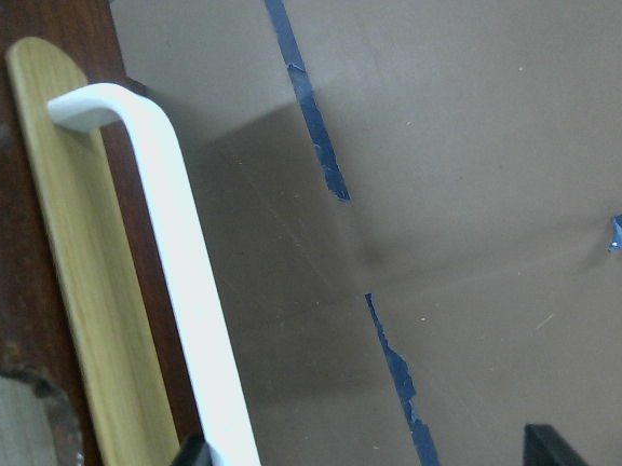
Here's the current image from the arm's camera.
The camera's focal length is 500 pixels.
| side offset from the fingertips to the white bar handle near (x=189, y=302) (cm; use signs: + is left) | +5.0 |
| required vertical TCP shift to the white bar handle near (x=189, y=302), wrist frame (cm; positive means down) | -4.9 |
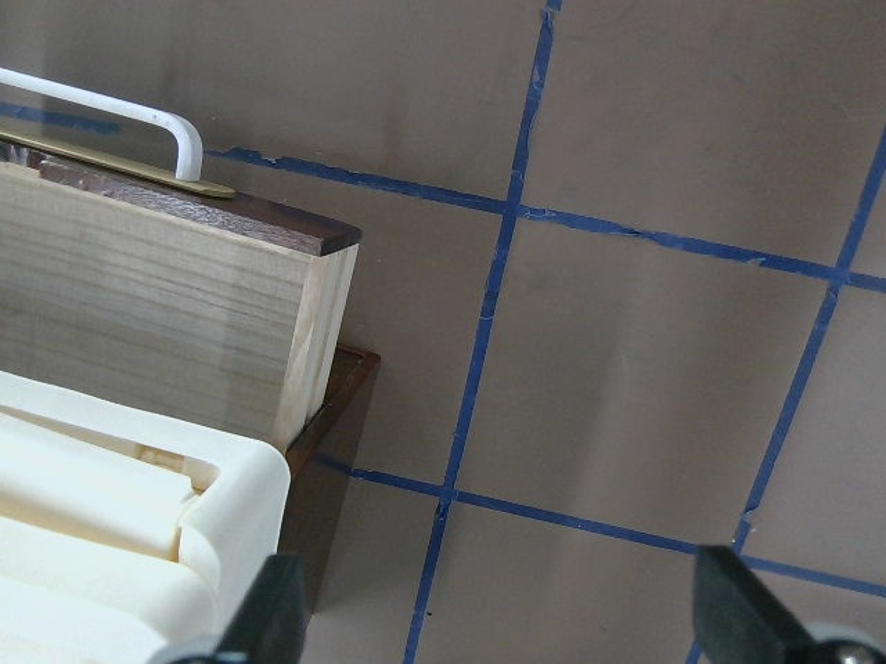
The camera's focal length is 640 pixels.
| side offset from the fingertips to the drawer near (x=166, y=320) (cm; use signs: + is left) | +18.1 |
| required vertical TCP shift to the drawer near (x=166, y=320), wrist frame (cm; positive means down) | -4.5 |
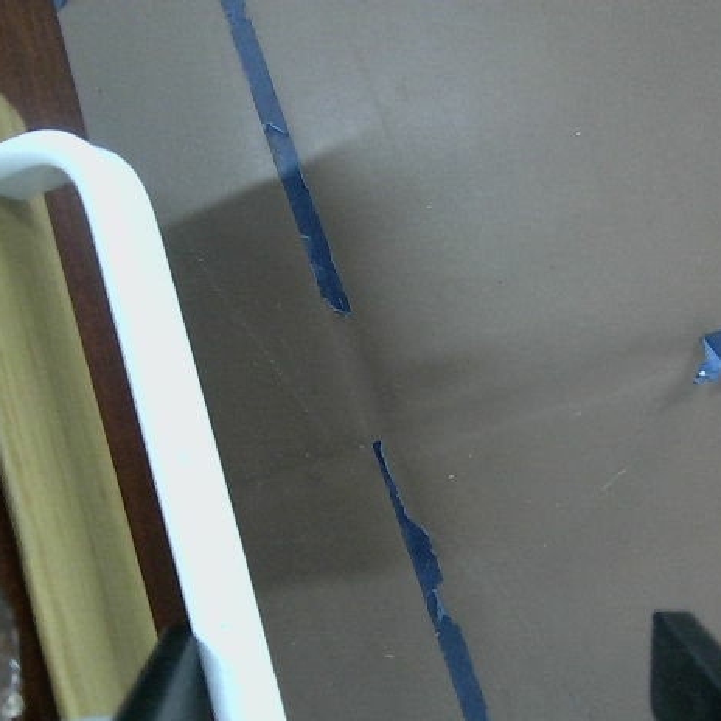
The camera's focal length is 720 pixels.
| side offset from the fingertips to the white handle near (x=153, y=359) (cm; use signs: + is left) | +5.4 |
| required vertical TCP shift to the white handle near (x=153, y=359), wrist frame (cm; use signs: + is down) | -6.3 |
